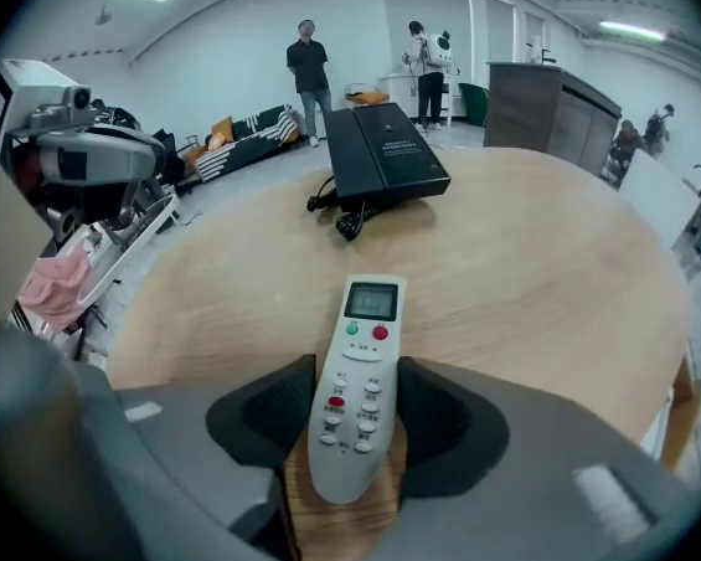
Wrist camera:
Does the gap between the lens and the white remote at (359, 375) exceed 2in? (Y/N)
Y

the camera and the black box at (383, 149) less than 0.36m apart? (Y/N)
Y

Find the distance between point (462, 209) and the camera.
19.2cm

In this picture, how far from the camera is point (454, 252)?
15.9cm

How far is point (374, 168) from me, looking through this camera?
17.8cm

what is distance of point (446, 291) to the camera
13.9cm

